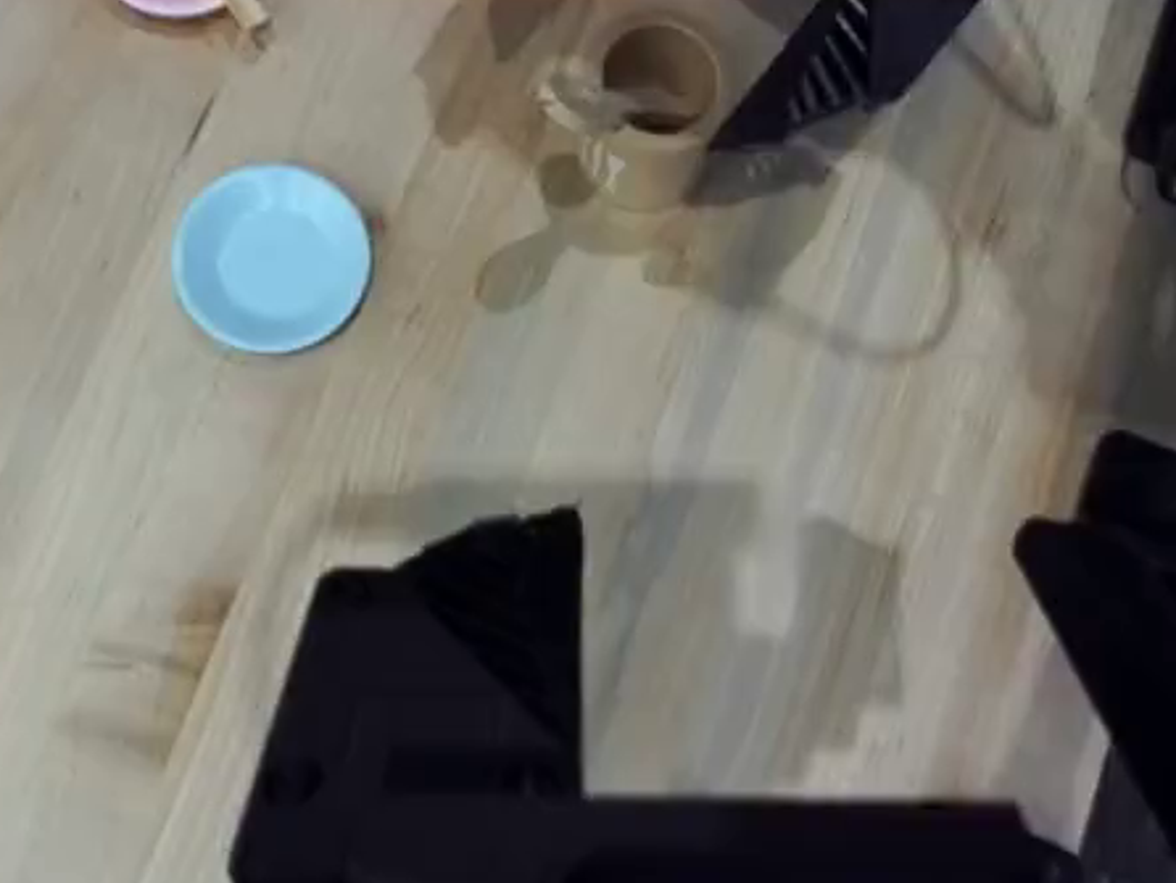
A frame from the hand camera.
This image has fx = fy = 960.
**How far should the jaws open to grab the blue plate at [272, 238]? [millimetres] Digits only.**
78

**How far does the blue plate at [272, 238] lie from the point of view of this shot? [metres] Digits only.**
0.40

